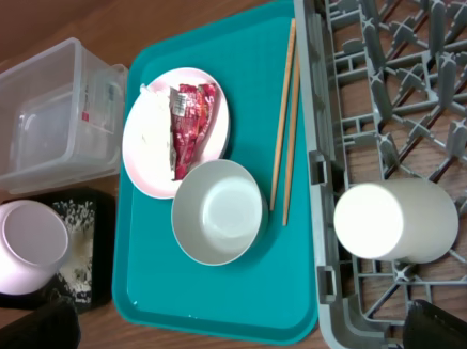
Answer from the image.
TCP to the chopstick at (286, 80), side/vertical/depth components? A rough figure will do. Right: 0.05m, up: 0.02m, forward: 0.37m
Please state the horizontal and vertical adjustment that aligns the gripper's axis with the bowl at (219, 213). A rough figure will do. Left: 0.03m, down: 0.14m
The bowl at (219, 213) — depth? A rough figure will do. 0.44m
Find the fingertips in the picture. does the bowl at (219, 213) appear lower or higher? Higher
